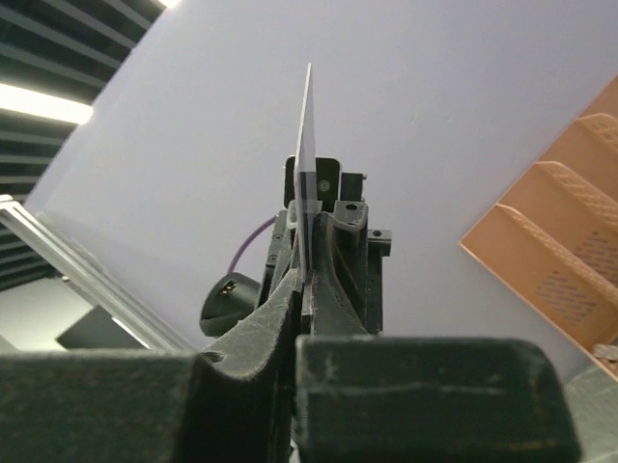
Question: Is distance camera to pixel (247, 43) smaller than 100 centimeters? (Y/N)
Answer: Y

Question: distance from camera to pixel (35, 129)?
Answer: Roughly 2.806 meters from the viewpoint.

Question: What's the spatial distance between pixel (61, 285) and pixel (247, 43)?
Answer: Around 3.988 meters.

